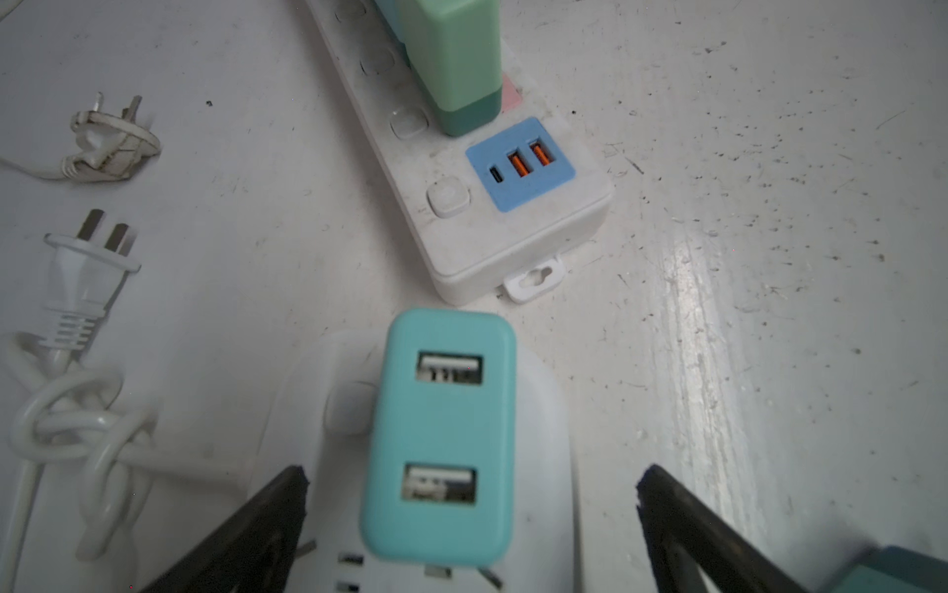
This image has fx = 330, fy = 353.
1. To place the plug located at (90, 268) at the blue socket block located at (511, 188), which direction across the image would it travel, left or right? Return JSON.
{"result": "right"}
2. Does a forward translation of 12 cm carry the gripper's fingertips past the point level with the plug located at (90, 268)? Return JSON.
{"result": true}
3. Which vertical image direction gets the gripper out of the way of the blue socket block located at (511, 188)? Return JSON.
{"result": "down"}
